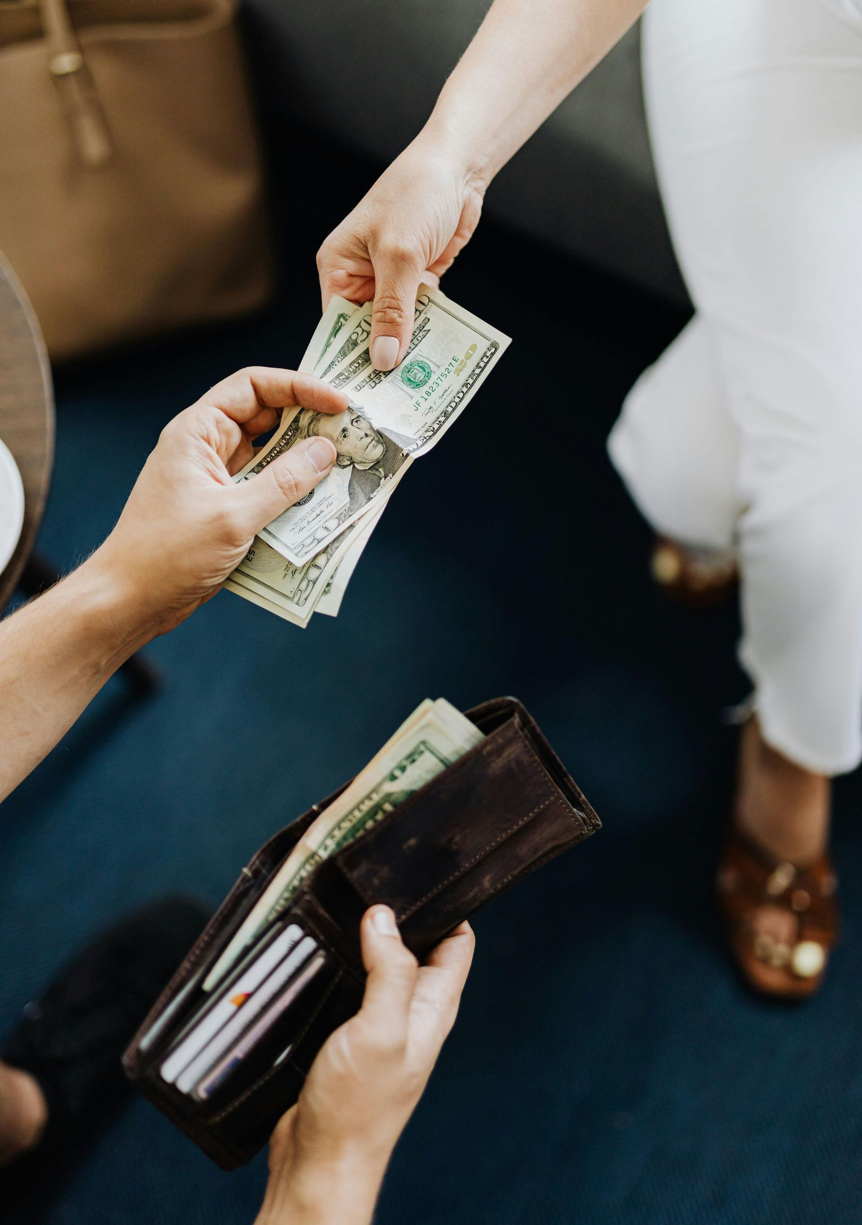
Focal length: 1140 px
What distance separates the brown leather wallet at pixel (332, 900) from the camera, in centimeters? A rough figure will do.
47 cm
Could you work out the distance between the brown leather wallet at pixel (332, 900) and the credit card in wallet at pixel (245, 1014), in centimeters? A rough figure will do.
6 cm
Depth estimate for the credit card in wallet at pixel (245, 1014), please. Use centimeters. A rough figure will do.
47 cm
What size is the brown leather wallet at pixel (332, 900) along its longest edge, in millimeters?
217 mm
